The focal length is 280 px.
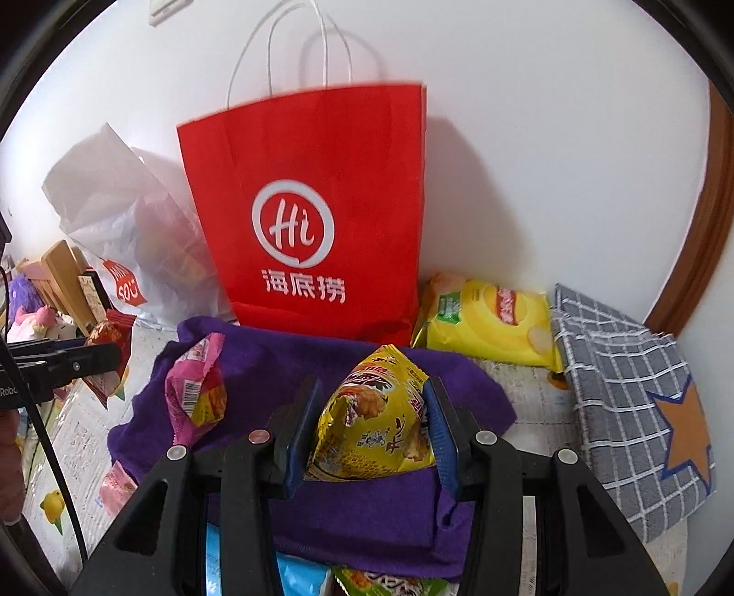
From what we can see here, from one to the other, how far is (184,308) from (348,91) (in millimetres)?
318

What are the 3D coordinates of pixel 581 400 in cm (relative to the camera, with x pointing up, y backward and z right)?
(-8.4, -20.7, 20.0)

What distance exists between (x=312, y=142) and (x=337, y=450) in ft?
0.650

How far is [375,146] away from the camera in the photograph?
0.563 ft

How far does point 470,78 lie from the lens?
0.203 metres

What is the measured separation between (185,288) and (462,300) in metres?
0.341

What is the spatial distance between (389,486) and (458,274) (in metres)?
0.271

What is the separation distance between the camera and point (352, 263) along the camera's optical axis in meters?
0.244

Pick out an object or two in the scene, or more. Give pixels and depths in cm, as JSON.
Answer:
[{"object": "yellow snack packet", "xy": [374, 427], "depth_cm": 8.9}, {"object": "pink packet", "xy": [198, 389], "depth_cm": 21.1}]

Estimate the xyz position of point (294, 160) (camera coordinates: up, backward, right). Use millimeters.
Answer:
(118, -192, -61)

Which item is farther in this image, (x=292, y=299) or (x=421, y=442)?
(x=292, y=299)

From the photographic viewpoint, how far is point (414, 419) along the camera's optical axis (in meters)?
0.100

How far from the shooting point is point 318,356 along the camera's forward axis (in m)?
0.297

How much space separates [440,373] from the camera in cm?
26.8

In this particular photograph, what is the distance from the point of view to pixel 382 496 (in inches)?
7.74

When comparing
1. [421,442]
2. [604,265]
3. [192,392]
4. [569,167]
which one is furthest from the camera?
[604,265]

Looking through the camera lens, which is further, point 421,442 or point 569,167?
point 569,167

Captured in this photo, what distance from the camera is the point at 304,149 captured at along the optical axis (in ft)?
0.602
